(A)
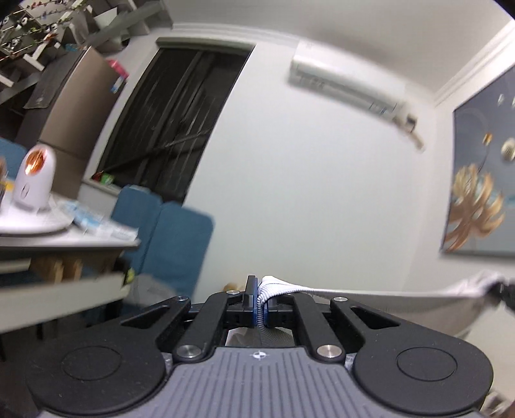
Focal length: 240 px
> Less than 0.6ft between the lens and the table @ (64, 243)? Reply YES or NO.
NO.
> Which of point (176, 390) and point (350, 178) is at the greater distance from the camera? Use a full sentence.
Between point (350, 178) and point (176, 390), the one that lies farther from the camera is point (350, 178).
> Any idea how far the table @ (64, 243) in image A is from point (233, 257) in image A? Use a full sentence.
The vector from the table @ (64, 243) in image A to point (233, 257) in image A has a length of 4ft.
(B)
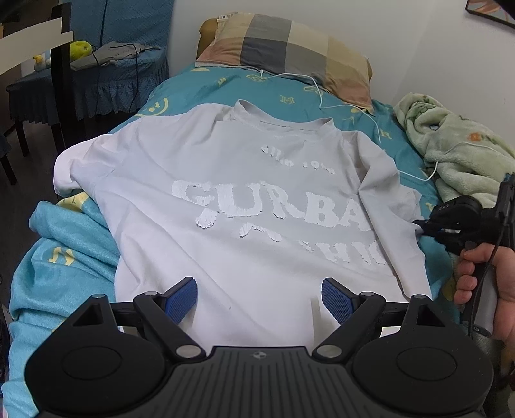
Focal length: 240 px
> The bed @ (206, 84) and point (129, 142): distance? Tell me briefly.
Between the bed @ (206, 84) and point (129, 142), the distance is 1ft.
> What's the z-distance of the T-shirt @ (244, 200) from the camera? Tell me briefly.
The camera sees the T-shirt @ (244, 200) at a depth of 1ft.
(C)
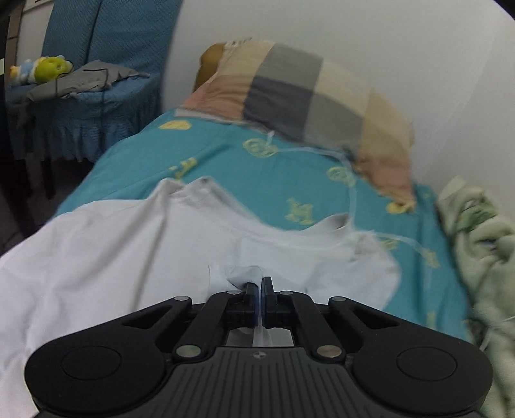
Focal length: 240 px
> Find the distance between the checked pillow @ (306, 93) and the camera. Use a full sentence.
Along the camera's viewing axis, the checked pillow @ (306, 93) is 2ft out.
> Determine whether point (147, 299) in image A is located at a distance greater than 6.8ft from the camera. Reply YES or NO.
NO.
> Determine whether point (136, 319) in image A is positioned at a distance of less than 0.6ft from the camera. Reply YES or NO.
YES.
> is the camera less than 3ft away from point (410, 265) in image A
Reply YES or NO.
NO.
